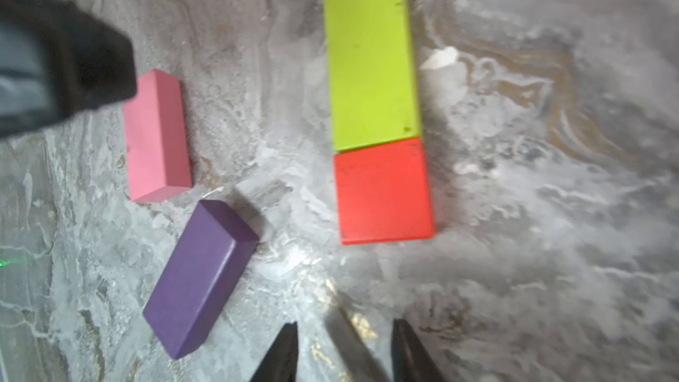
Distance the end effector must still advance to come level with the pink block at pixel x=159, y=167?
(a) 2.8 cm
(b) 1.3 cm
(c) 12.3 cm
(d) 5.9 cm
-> (d)
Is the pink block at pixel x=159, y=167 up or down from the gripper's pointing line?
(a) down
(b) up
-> (b)
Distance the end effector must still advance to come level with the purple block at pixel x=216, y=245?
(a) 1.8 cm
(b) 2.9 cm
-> (b)
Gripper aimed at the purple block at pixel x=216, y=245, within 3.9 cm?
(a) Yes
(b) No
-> (b)
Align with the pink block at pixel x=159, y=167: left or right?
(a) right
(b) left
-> (b)
